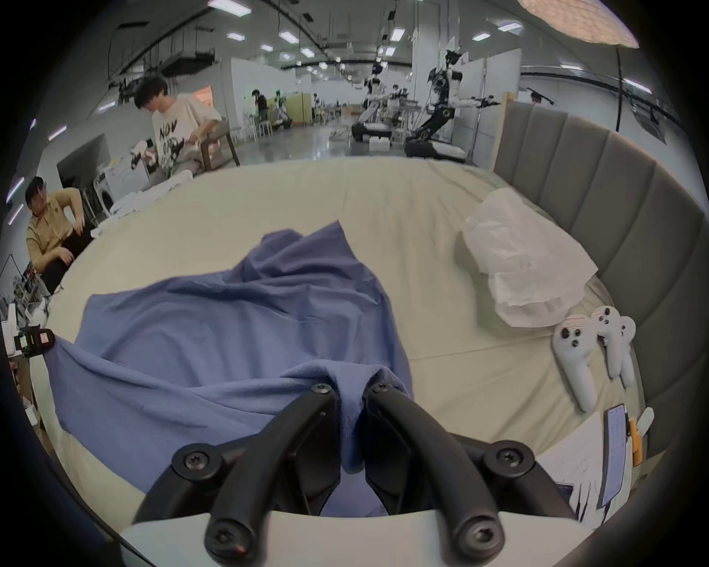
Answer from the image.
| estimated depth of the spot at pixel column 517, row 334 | 0.211 m. |
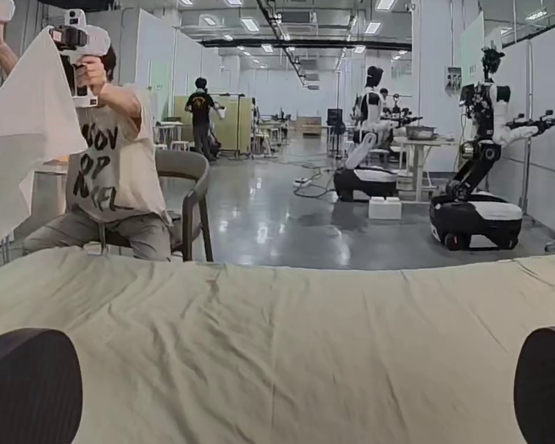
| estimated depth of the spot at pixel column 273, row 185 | 5.402 m. |
